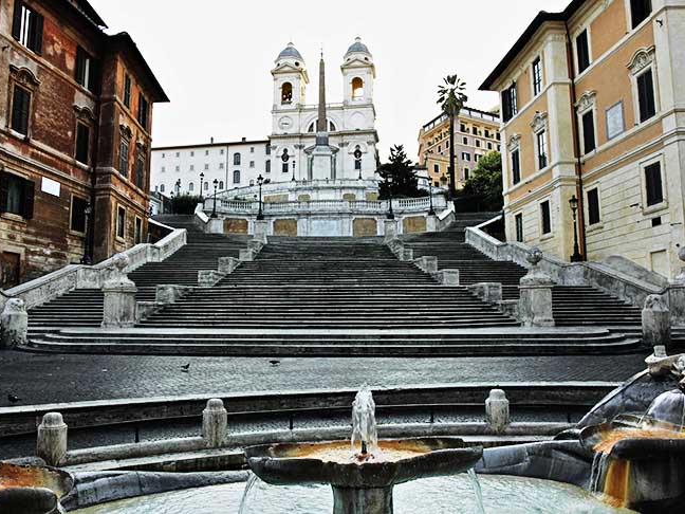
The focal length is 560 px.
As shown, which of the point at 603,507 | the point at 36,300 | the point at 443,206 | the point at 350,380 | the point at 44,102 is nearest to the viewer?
the point at 603,507

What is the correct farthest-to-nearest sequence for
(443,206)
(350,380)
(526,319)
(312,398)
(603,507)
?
(443,206), (526,319), (350,380), (312,398), (603,507)

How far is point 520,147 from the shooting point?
1266 inches

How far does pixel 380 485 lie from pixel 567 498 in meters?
2.27

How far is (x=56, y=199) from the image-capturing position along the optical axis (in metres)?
26.6

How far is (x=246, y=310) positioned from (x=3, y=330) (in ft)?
23.6

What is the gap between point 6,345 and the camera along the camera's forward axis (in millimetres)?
15688

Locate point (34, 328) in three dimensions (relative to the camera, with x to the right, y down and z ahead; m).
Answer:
(-9.92, 2.30, 17.91)

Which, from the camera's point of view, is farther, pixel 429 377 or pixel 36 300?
pixel 36 300

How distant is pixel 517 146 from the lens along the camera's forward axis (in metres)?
32.6

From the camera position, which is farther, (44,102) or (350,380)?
(44,102)

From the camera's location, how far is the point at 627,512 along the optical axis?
4.31 m

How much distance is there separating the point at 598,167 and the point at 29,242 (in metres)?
25.6

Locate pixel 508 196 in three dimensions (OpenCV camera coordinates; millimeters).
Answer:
(10106, -3689, 33934)

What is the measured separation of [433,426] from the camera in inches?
259

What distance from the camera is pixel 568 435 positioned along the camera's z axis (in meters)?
5.27

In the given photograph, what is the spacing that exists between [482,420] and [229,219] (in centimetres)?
4034

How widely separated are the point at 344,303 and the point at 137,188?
2044cm

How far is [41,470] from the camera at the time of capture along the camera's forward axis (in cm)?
383

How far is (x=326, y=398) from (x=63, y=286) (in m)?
18.9

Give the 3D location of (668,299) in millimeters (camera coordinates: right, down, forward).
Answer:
(10109, 1328, 17355)

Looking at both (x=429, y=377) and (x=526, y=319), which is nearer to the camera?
(x=429, y=377)

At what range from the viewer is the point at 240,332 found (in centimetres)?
1594
